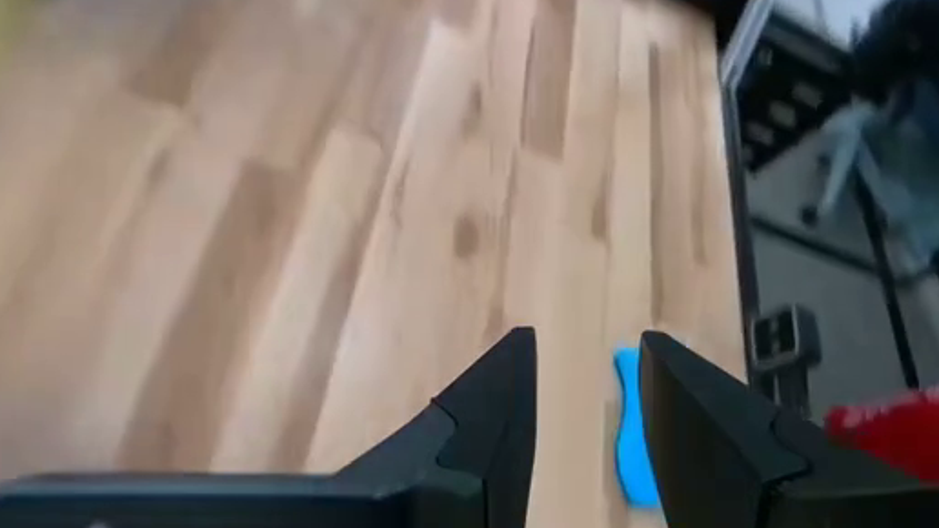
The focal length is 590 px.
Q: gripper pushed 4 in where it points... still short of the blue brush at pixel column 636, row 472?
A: yep
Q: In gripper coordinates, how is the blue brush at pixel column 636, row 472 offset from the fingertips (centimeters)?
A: right 4.9 / down 20.7 / forward 21.6
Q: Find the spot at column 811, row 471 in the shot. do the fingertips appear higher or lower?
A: higher
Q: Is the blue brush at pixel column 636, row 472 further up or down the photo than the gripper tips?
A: down
